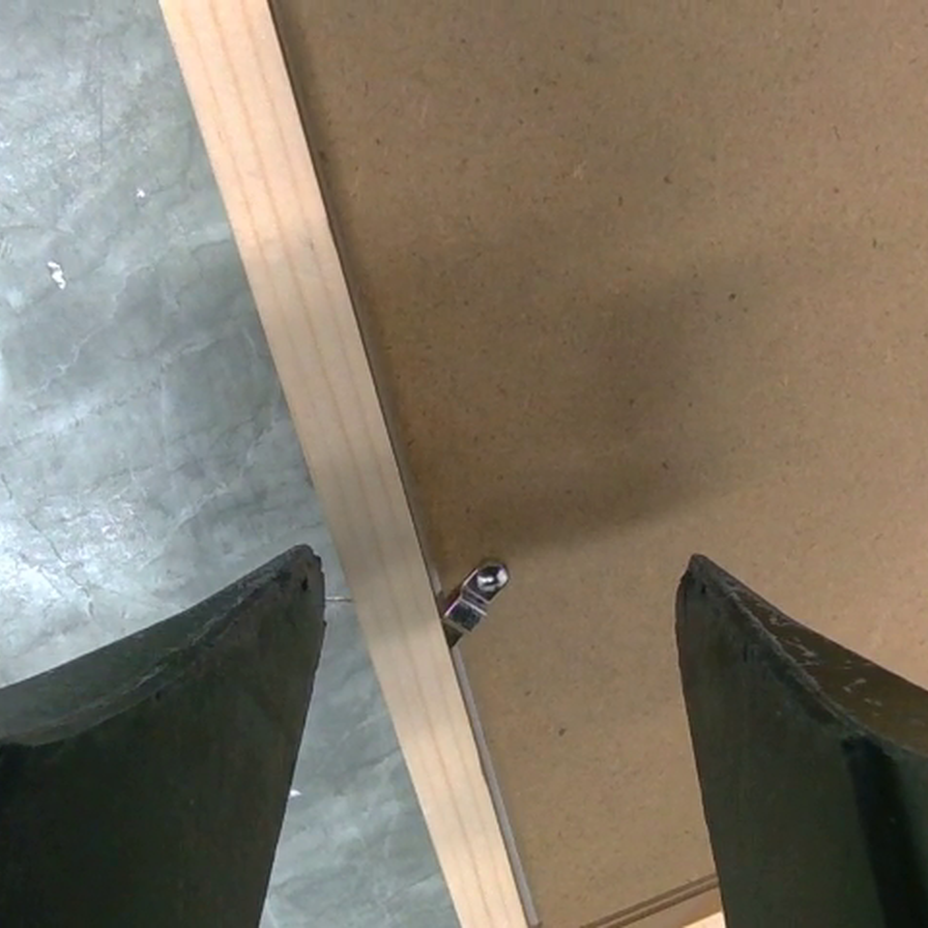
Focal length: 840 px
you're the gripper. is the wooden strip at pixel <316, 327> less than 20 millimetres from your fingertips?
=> nope
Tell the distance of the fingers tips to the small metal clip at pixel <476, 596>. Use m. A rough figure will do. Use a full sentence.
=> From the fingertips, the distance to the small metal clip at pixel <476, 596> comes to 0.03 metres.
